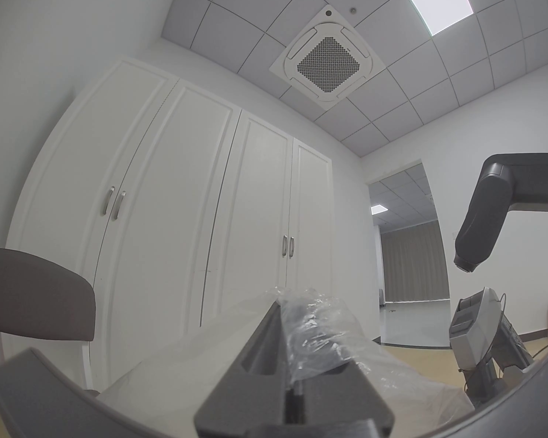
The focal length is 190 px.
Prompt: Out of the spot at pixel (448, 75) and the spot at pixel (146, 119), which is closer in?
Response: the spot at pixel (146, 119)

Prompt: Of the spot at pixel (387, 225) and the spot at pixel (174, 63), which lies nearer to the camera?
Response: the spot at pixel (174, 63)

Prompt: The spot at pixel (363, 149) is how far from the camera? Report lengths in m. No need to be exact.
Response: around 2.8 metres

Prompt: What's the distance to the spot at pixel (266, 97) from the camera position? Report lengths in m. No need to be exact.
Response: around 2.0 metres

